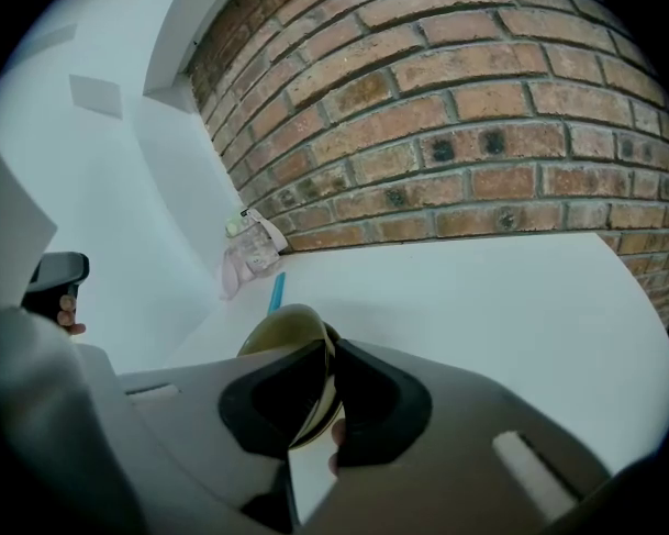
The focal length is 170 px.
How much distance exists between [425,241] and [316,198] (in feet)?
0.768

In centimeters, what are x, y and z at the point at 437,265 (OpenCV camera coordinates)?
(15.7, -0.2, 22.8)

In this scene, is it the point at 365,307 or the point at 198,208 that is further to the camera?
the point at 198,208

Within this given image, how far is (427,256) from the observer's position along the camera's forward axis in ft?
0.828

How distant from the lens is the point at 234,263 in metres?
0.427

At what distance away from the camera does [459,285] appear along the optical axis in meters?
0.186

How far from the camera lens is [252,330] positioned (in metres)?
0.266

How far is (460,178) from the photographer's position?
7.59 inches

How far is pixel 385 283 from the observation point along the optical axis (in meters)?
0.245

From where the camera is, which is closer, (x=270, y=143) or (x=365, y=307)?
(x=365, y=307)

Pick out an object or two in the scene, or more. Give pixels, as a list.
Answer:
- bowl (290, 332)

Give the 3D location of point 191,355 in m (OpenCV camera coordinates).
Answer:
(-0.294, 0.186, 0.257)

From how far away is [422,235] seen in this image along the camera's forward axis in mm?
280

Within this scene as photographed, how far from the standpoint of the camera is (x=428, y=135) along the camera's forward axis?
0.178m

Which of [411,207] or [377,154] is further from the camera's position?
[411,207]

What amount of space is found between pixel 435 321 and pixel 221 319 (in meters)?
0.416

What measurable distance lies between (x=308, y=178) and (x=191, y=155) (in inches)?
14.69

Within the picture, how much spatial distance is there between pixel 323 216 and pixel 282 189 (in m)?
0.120
